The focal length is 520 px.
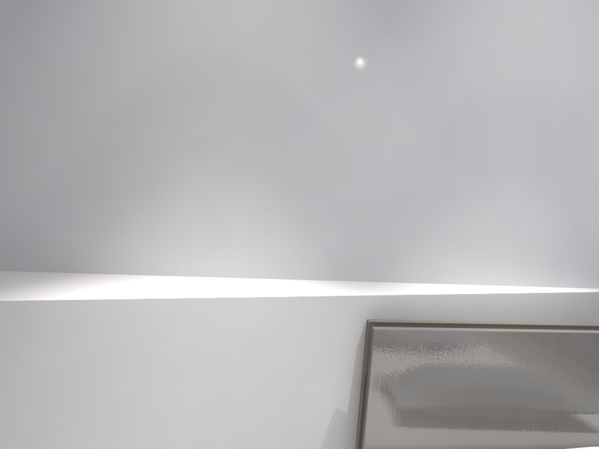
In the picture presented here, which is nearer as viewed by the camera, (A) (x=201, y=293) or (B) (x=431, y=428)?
(A) (x=201, y=293)

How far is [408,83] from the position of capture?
1.62 m

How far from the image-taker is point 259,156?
1.61 metres

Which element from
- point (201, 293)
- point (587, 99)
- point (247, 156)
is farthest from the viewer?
point (587, 99)

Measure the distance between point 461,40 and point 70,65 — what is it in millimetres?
1172

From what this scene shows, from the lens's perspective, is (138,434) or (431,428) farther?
(431,428)

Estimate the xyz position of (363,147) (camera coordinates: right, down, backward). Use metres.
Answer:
(0.20, -0.25, -1.64)

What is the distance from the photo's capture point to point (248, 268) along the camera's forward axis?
1674 mm

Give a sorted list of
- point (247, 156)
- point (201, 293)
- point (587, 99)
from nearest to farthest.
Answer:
point (201, 293) < point (247, 156) < point (587, 99)

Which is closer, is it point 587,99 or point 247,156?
point 247,156

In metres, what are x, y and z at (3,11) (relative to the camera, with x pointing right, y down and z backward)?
(-0.82, -0.59, -1.43)

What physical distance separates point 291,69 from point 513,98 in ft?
2.39

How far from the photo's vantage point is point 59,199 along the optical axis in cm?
155

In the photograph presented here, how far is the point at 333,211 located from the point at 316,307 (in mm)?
317

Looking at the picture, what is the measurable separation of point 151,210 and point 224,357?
500mm

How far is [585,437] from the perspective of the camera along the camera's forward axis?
170 centimetres

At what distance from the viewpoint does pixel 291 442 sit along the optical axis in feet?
5.38

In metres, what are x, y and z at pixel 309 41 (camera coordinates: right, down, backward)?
(0.03, -0.55, -1.56)

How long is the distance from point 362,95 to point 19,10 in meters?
1.00

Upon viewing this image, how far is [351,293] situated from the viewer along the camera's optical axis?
161 cm

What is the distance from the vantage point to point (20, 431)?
1.42 m

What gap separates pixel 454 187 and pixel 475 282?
0.35m

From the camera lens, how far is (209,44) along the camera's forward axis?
59.8 inches
